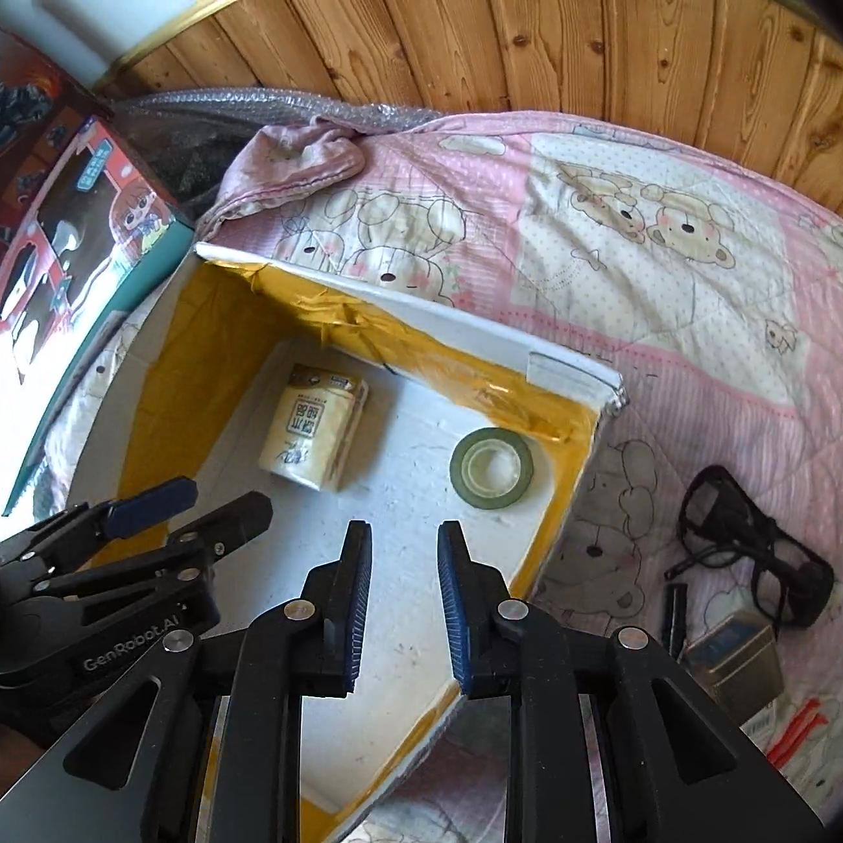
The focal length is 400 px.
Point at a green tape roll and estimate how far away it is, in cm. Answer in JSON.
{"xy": [490, 465], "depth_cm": 22.7}
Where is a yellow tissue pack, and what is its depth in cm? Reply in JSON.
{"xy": [314, 439], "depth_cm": 24.1}
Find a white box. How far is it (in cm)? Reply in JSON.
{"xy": [572, 373], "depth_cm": 12.1}
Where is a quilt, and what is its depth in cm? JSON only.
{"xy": [696, 292], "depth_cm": 21.5}
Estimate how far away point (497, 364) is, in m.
0.151
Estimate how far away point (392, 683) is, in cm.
21.3
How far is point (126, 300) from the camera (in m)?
0.314
